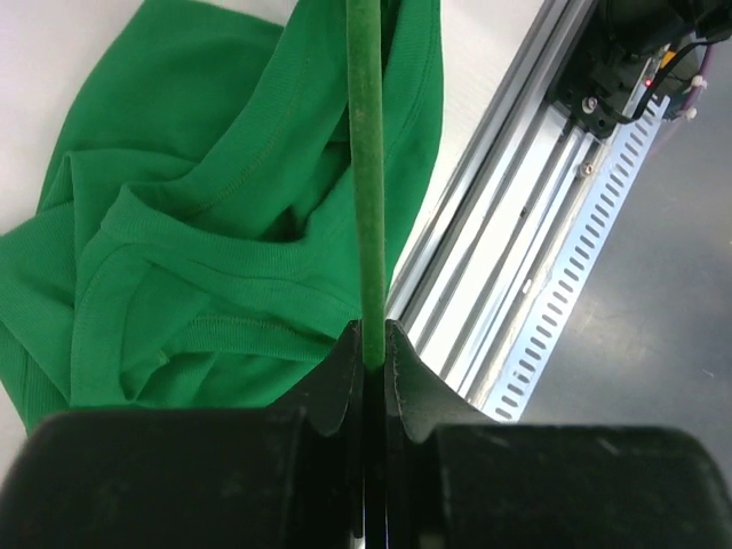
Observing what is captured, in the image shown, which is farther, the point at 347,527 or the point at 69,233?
the point at 69,233

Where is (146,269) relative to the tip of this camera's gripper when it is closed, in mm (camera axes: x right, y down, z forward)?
(-127, -22, 101)

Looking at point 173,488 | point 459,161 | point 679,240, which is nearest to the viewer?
point 173,488

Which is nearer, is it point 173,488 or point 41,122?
point 173,488

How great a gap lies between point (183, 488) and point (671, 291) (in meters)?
0.496

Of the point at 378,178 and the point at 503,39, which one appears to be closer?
the point at 378,178

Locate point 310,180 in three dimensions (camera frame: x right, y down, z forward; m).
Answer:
(-0.037, -0.057, 0.268)

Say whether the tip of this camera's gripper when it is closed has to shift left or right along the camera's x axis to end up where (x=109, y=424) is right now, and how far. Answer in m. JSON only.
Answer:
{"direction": "left", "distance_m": 0.021}

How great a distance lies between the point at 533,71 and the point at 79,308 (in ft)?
1.217

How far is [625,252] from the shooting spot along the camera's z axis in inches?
15.95

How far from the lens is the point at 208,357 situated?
275 millimetres

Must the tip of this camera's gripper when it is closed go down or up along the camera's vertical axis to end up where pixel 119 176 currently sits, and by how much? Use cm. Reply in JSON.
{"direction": "up", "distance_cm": 7.4}

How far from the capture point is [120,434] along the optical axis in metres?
0.033

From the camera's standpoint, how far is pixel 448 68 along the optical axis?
13.45 inches

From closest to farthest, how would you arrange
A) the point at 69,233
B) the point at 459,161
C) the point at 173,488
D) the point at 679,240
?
the point at 173,488, the point at 69,233, the point at 459,161, the point at 679,240

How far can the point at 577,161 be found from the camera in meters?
0.381

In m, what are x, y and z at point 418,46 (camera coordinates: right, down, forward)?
(0.025, -0.125, 0.242)

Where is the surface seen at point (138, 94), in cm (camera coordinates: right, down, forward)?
(-13.7, -10.6, 26.0)

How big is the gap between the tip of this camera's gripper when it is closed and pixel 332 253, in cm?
13.3

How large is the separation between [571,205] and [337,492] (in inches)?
14.96

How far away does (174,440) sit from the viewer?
0.033 m

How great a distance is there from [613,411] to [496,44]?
13.31 inches

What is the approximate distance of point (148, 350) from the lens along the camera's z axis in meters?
0.257

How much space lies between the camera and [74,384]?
0.234 m

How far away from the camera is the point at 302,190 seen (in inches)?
10.51

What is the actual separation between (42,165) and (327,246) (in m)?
0.173

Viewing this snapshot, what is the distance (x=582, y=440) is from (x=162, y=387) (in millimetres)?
273
